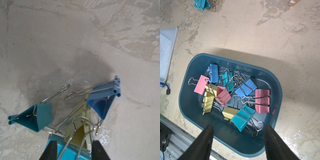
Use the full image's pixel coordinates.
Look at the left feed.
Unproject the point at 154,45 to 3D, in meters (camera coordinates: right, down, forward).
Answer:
(0.100, -0.043, 0.159)

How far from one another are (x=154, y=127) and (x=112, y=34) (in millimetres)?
128

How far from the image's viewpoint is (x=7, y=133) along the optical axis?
0.15 m

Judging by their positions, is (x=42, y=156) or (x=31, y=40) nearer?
(x=42, y=156)

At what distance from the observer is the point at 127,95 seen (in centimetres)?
15.5

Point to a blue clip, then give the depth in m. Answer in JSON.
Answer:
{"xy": [101, 103], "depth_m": 0.114}

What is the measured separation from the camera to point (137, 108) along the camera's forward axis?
154 millimetres

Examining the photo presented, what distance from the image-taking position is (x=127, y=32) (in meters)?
0.16

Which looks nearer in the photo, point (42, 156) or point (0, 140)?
point (42, 156)

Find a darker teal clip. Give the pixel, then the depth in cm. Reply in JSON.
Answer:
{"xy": [39, 116], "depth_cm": 11.7}

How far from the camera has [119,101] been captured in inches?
6.07

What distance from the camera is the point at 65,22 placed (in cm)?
15.7

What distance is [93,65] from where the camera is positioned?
0.510 ft

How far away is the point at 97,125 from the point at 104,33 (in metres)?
0.12

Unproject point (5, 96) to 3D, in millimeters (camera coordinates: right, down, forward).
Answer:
(-101, 20, 150)

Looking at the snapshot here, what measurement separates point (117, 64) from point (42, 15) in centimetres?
12.0

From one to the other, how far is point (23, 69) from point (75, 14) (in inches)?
3.98

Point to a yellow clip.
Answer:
(79, 134)

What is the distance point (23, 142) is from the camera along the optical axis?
0.487ft
